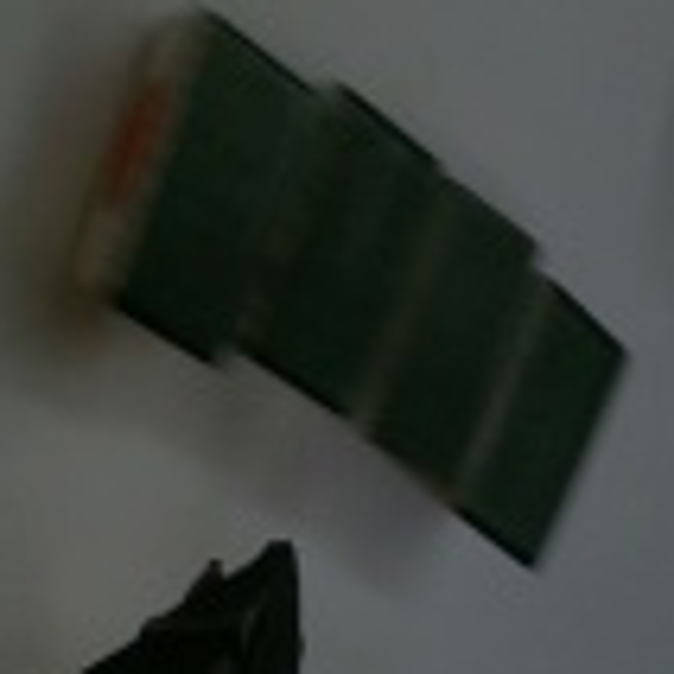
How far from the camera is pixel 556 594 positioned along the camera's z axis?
24.5cm

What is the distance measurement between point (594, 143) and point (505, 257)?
0.064 meters

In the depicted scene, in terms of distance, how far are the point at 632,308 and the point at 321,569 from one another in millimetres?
92

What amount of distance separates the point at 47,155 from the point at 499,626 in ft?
0.428

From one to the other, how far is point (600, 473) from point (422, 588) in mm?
52

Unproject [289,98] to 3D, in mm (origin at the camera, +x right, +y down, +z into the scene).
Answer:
(-7, -29, 171)

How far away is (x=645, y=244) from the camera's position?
24.3 centimetres

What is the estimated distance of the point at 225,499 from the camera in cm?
21.4

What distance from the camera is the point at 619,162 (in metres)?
0.238

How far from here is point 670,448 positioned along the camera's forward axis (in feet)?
0.828

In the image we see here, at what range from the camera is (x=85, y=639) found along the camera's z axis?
0.681 ft

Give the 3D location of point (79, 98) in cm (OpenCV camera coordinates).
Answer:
(-4.8, -3.3, 19.6)

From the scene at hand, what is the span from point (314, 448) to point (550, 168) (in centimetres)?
7.3

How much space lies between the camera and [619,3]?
0.233 meters

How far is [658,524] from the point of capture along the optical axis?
25.4 cm

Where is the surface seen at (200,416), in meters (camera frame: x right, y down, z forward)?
(-0.028, 0.013, 0.211)

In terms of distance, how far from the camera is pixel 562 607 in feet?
0.807
